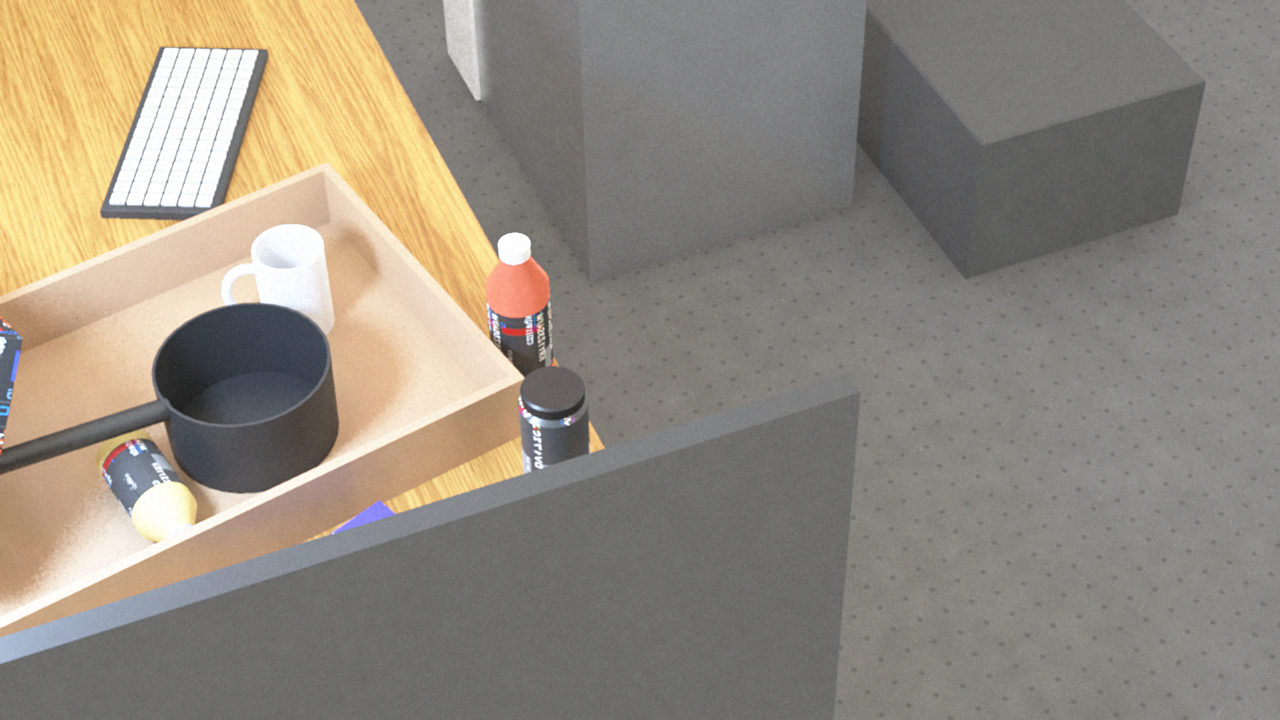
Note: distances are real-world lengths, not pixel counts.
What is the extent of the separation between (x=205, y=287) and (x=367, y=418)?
271mm

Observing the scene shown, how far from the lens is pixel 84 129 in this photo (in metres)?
2.464

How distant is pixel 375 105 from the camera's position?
2489 millimetres

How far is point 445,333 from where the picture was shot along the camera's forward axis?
2167 mm

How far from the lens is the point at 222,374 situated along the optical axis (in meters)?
2.154

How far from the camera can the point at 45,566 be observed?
6.536 feet

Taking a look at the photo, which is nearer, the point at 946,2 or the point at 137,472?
the point at 137,472

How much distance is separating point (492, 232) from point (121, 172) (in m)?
1.110

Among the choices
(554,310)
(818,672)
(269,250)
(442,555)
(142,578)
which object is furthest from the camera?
(554,310)

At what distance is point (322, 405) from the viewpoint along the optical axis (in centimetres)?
204.1

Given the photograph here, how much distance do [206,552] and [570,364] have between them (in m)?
1.318

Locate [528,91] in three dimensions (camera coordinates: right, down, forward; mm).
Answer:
(-175, -421, 3367)

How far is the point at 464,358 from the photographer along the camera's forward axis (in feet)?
7.052

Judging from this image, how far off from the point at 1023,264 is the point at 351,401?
1.526 m

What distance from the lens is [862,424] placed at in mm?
3122

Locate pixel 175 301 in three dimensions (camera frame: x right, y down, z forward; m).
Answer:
(-0.487, -0.061, 2.249)

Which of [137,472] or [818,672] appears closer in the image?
[818,672]

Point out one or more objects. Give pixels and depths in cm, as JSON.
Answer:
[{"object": "pot", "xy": [226, 387], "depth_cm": 215.1}, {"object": "bottle", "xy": [519, 307], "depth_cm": 207.3}]
